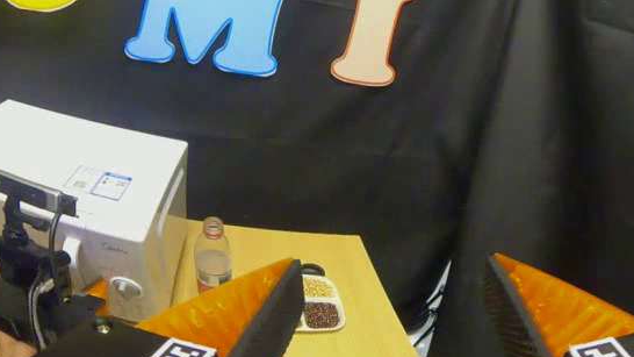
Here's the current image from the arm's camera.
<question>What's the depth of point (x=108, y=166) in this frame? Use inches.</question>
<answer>19.5</answer>
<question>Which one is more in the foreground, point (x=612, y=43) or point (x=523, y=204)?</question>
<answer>point (x=612, y=43)</answer>
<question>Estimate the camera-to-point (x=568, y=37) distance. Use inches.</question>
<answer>25.4</answer>
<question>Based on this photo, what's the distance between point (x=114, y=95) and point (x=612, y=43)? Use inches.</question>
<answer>41.7</answer>
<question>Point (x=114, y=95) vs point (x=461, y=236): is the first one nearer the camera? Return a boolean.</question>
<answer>True</answer>
